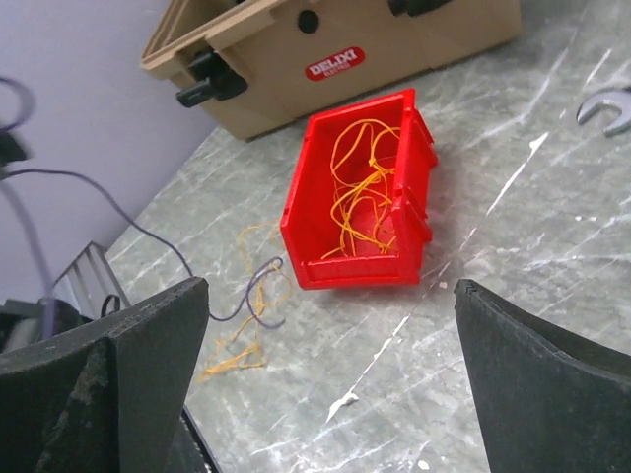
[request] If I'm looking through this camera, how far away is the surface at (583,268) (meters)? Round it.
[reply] 0.31 meters
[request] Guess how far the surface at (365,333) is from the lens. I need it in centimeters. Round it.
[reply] 38 centimeters
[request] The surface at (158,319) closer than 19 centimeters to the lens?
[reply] yep
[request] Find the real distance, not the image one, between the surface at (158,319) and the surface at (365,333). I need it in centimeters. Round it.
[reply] 29 centimeters
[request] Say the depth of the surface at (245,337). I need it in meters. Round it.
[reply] 0.46 meters
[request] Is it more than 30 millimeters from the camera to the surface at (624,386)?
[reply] yep
